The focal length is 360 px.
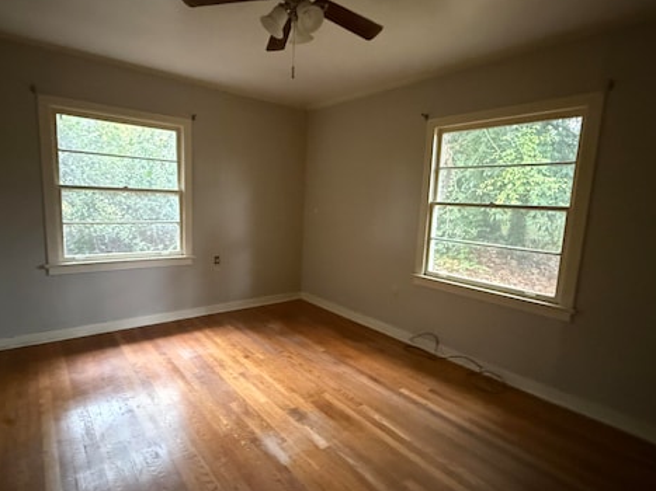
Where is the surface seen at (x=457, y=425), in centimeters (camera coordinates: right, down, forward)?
(80, 114, 229)

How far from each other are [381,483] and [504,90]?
9.24ft

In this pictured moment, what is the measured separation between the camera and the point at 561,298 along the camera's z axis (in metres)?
2.61

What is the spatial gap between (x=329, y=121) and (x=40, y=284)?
339cm

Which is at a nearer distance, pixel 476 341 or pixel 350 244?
pixel 476 341

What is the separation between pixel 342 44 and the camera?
270 cm

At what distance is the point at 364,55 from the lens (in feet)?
9.59

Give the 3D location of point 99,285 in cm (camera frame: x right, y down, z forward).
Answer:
(-219, 38, 328)

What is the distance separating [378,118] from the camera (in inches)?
148

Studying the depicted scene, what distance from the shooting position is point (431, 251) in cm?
342

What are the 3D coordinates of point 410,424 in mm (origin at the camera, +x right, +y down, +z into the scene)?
(510, 1126, 2268)

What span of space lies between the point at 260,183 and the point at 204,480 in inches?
128

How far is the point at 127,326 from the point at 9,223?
135 centimetres

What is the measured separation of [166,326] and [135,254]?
0.81 metres

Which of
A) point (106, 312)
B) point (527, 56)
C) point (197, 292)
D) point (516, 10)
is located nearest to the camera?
point (516, 10)

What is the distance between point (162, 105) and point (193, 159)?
575 mm

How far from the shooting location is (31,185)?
2.83m

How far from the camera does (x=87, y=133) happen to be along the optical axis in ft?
10.1

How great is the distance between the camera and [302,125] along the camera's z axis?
181 inches

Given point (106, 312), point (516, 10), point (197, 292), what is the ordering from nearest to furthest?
point (516, 10) < point (106, 312) < point (197, 292)

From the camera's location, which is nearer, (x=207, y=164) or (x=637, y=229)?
(x=637, y=229)

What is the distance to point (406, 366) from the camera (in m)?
3.05

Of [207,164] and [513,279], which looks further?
[207,164]
